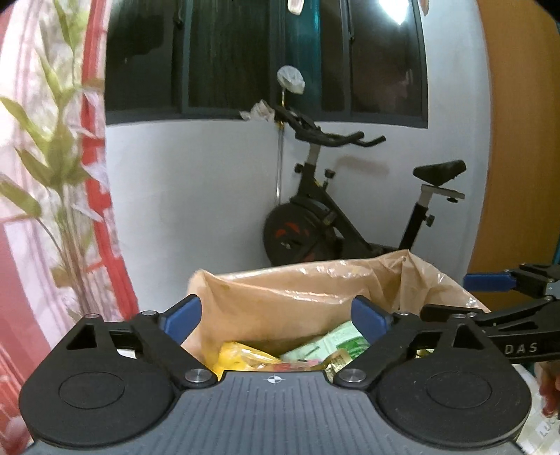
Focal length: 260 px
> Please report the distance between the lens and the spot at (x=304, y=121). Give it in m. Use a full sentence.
The estimated depth of the spot at (x=304, y=121) from the camera is 1.242 meters.
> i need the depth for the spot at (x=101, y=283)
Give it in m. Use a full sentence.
The spot at (x=101, y=283) sits 0.567 meters from the camera.
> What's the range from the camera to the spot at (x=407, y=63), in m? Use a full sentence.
The range from the camera to the spot at (x=407, y=63) is 1.070 meters.
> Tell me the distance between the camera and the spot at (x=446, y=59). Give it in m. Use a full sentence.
Along the camera's viewing axis, the spot at (x=446, y=59) is 0.873 meters out.
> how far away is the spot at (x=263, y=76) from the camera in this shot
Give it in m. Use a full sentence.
In this image, the depth of the spot at (x=263, y=76) is roughly 1.556 meters.
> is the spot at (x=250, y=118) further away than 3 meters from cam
no
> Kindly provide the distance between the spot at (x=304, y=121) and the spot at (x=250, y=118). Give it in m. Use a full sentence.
The direct distance between the spot at (x=304, y=121) and the spot at (x=250, y=118) works out to 0.388 meters.
